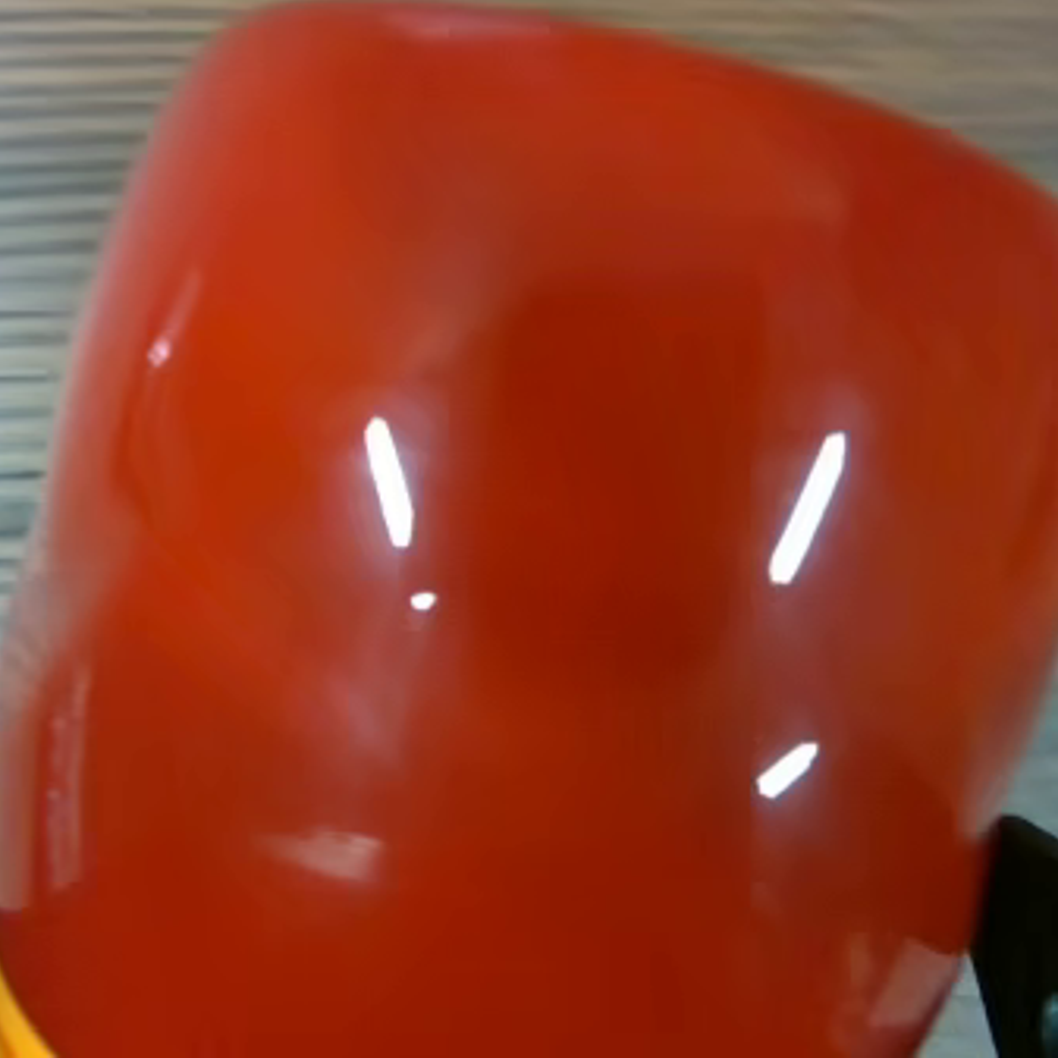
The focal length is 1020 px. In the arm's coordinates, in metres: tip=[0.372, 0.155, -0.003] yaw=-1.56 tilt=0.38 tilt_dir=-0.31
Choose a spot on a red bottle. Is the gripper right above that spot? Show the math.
Red bottle: pixel (554, 566)
Going straight down, the gripper lands at: (537, 862)
Error right in the image ~ 0.001 m
Error up in the image ~ 0.028 m
Image right, in the arm's axes = (cos(yaw), sin(yaw)) = (cos(-1.56), sin(-1.56)) = (0.011, -1.000)
Image up, in the arm's axes = (-sin(yaw), cos(yaw)) = (1.000, 0.011)
Move = error right * image right + error up * image up = 0.001 * (0.011, -1.000) + 0.028 * (1.000, 0.011) = (0.028, -0.001) m
New position = tip + move = (0.372, 0.155) + (0.028, -0.001) = (0.400, 0.154) m
Distance to move = sqrt(0.028**2 + (-0.001)**2) = 0.028 m
Lined up (within 0.02 m)? 0.028 >= 0.02, so no
